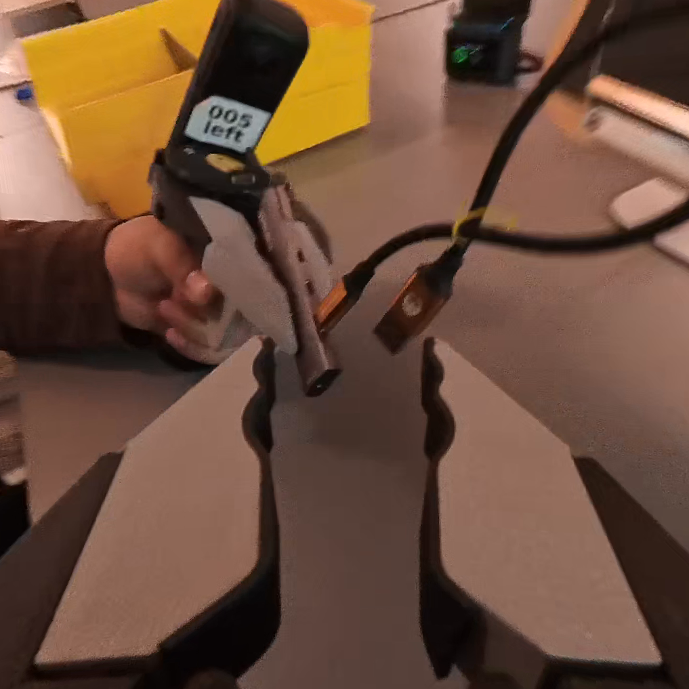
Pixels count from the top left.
the surface at (83, 360) depth estimate ... 39.2 centimeters
the surface at (95, 113) range from camera ... 44.0 centimeters
depth at the surface at (32, 642) ... 6.1 centimeters
the surface at (497, 659) camera depth ... 6.3 centimeters
